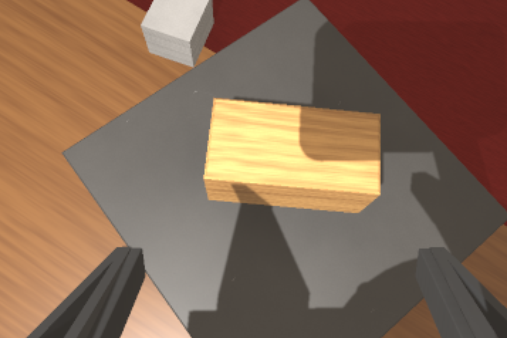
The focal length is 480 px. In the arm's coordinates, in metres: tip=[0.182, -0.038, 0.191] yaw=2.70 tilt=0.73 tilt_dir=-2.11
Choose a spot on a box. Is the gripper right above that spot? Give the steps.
Box: pixel (281, 263)
Going straight down, the gripper lands at: (255, 291)
Offset right in the picture ≈ 0.013 m
Offset up in the picture ≈ 0.013 m
Picture right, in the arm's axes = (cos(yaw), sin(yaw)) = (cos(2.70), sin(2.70)) = (-0.904, 0.427)
Picture up, in the arm's axes = (-sin(yaw), cos(yaw)) = (-0.427, -0.904)
Move = offset right × picture right + offset up × picture up = 0.013 × (-0.904, 0.427) + 0.013 × (-0.427, -0.904) = (-0.017, -0.006) m
New position = tip + move = (0.182, -0.038) + (-0.017, -0.006) = (0.165, -0.044) m
Length of the move = √((-0.017)² + (-0.006)²) = 0.018 m
Lined up (within 0.02 m)? 0.018 < 0.02, so yes
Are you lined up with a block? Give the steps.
Block: pixel (293, 156)
Going straight down, the gripper lands at: (255, 291)
Offset right in the picture ≈ 0.013 m
Offset up in the picture ≈ 0.052 m
Picture right, in the arm's axes = (cos(yaw), sin(yaw)) = (cos(2.70), sin(2.70)) = (-0.904, 0.427)
Picture up, in the arm's axes = (-sin(yaw), cos(yaw)) = (-0.427, -0.904)
Move = offset right × picture right + offset up × picture up = 0.013 × (-0.904, 0.427) + 0.052 × (-0.427, -0.904) = (-0.034, -0.041) m
New position = tip + move = (0.182, -0.038) + (-0.034, -0.041) = (0.148, -0.079) m
Length of the move = √((-0.034)² + (-0.041)²) = 0.053 m
Lined up (within 0.02 m)? 0.053 ≥ 0.02, so no
